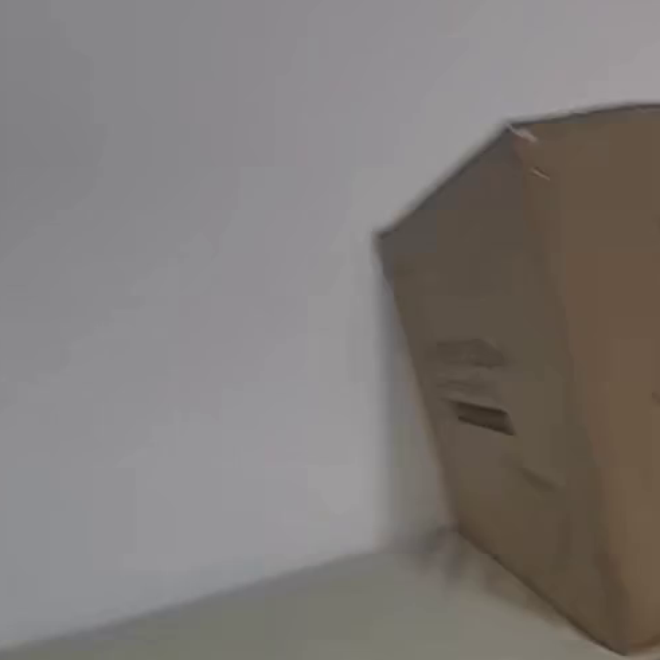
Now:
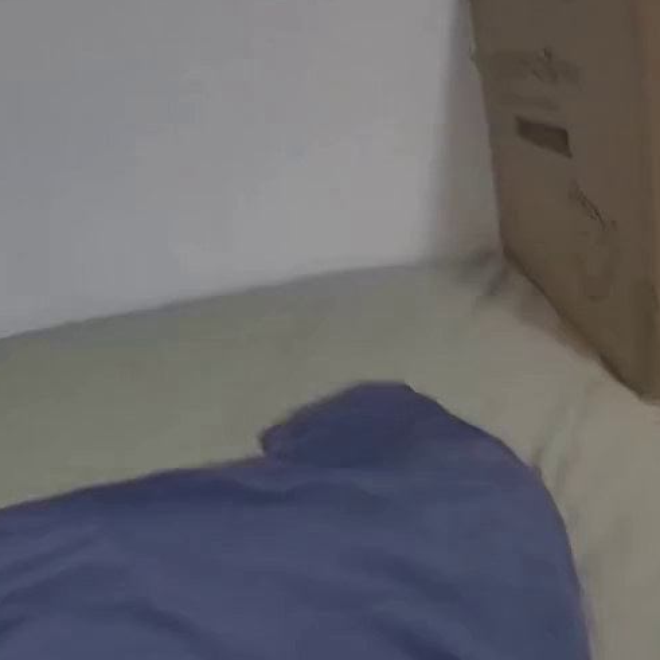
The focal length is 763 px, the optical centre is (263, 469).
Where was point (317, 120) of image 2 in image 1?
[269, 425]
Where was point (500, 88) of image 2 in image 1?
[436, 374]
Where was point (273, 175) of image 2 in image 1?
[232, 481]
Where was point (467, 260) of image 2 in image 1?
[423, 541]
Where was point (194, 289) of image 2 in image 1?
[166, 597]
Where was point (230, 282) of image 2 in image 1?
[201, 588]
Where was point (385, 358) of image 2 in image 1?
[369, 655]
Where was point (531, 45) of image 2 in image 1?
[463, 335]
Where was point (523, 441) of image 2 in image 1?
out of view
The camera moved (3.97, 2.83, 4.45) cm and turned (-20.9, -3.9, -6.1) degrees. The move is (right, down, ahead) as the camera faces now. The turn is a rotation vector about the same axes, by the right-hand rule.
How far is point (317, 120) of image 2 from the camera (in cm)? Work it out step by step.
Match in image 1: (269, 425)
Lens distortion: too large to triangulate
Estimated depth ≈ 107.9 cm
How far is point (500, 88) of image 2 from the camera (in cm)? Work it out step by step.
Match in image 1: (436, 374)
Lens distortion: too large to triangulate
Estimated depth ≈ 93.3 cm
